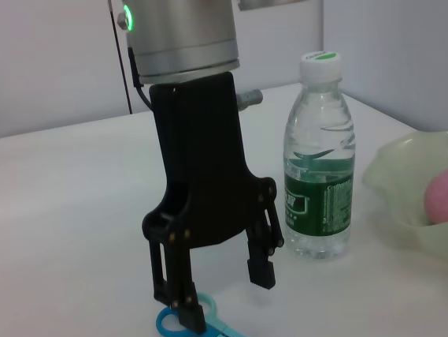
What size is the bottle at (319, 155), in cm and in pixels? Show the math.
True size ~ 17.9 cm
Edge pixels: (319, 52), (319, 258)
Apparent size = 258 - 52 = 206 px
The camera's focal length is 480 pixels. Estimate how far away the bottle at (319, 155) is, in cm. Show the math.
Distance = focal length * true size / apparent size = 480 * 17.9 / 206 = 41.7 cm
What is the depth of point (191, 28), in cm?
25.7
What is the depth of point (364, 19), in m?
0.737
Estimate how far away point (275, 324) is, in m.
0.370
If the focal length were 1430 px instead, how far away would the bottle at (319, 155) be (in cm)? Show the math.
Distance = focal length * true size / apparent size = 1430 * 17.9 / 206 = 124.3 cm
